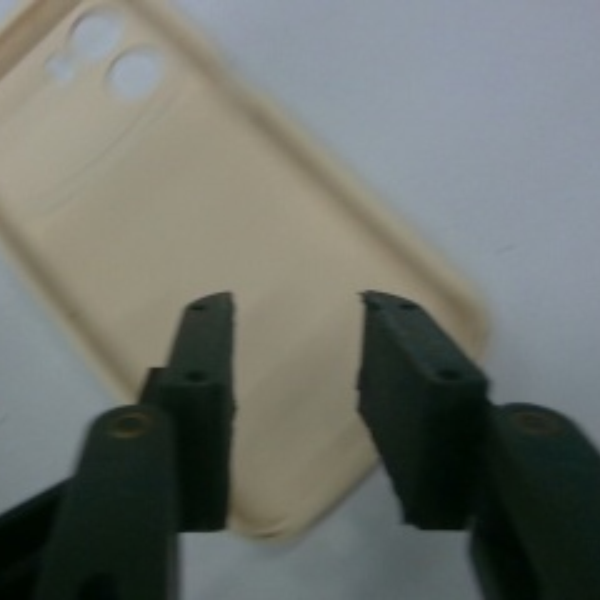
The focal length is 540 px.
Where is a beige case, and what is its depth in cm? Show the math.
Position in the image: (161, 198)
Opposite edges: (84, 348), (299, 132)
Size in pixels = sqrt((299 - 84)**2 + (348 - 132)**2) = 305 px
True size ~ 8.4 cm
Depth = focal length * true size / size in pixels = 540 * 8.4 / 305 = 14.9 cm
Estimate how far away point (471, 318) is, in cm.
13.3
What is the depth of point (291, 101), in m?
0.153
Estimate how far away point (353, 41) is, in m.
0.153
